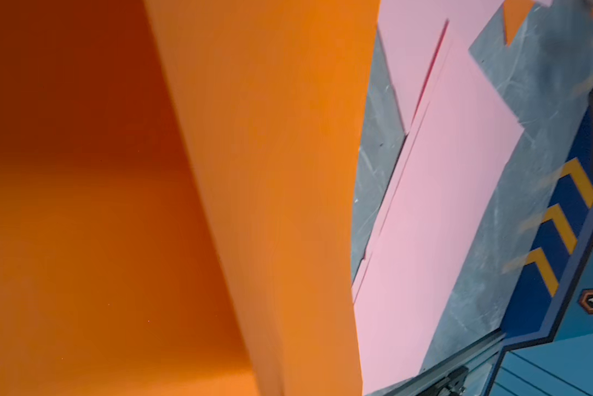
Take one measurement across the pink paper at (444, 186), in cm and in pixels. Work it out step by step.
Actual span ≈ 29.5 cm
Edge pixels: (373, 390), (484, 76)
Span in pixels = √((484 − 373)² + (390 − 76)²) = 333 px
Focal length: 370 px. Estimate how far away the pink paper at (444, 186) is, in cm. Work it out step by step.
Distance from the camera = focal length × actual span / span in pixels = 370 × 29.5 / 333 = 32.8 cm
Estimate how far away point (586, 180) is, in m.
0.669
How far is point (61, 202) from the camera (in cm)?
12.8
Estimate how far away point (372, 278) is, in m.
0.299
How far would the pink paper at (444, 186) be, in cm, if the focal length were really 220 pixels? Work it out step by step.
Distance from the camera = focal length × actual span / span in pixels = 220 × 29.5 / 333 = 19.5 cm
